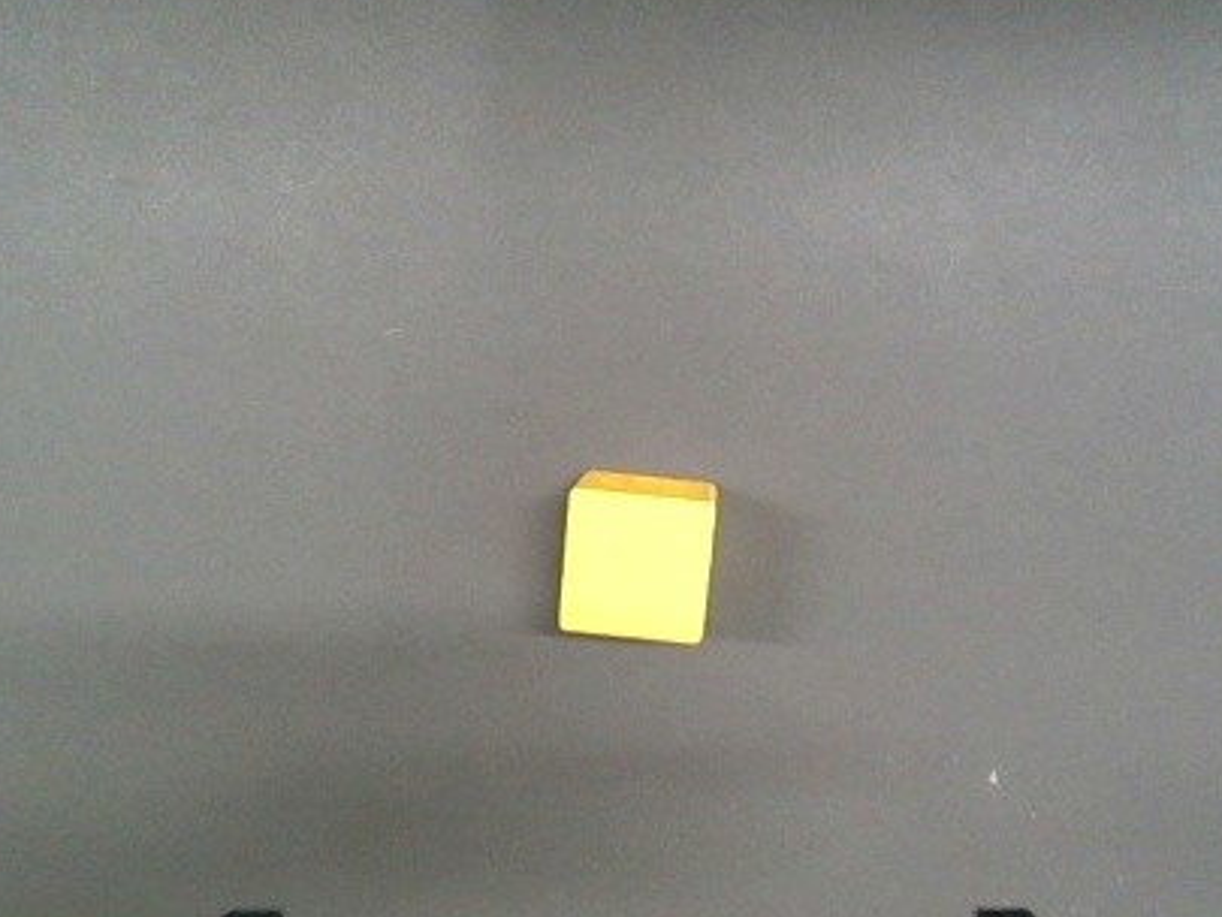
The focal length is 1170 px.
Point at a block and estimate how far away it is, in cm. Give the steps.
Location: (638, 547)
Endpoints: (566, 549), (710, 564)
Apparent size = sqrt((710 - 566)**2 + (564 - 549)**2) = 145 px
Actual size ~ 4.8 cm
Depth = focal length * actual size / apparent size = 1170 * 4.8 / 145 = 38.7 cm
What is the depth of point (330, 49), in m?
0.42
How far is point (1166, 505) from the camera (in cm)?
44.1
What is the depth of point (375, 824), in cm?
46.6
